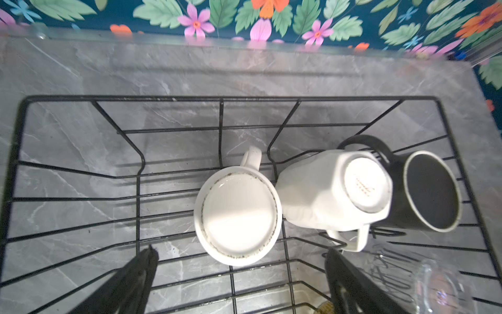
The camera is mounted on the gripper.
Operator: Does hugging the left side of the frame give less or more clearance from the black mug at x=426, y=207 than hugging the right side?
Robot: More
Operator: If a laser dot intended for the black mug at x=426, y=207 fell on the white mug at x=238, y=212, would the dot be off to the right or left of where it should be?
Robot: Left
